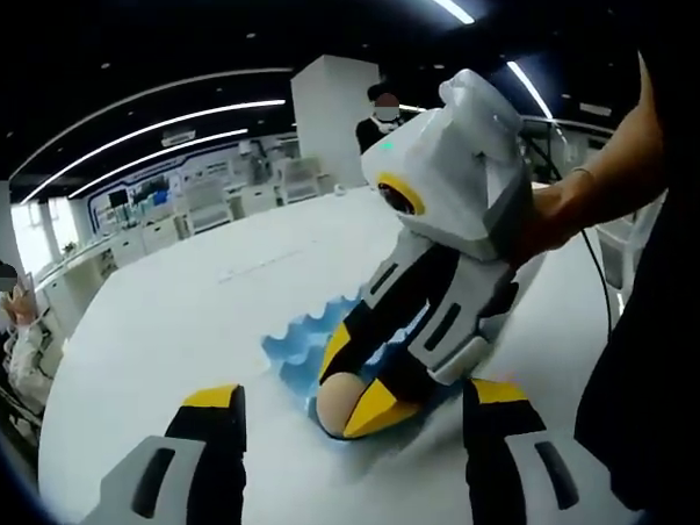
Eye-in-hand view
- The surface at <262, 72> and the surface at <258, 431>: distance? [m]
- 4.397 metres
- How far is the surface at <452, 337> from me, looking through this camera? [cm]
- 10.5 centimetres
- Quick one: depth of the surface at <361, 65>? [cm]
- 287.4 centimetres
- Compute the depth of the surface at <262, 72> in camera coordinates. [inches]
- 113.8 inches
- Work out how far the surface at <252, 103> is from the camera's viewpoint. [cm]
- 401.3 centimetres
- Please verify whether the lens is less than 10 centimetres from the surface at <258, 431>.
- no
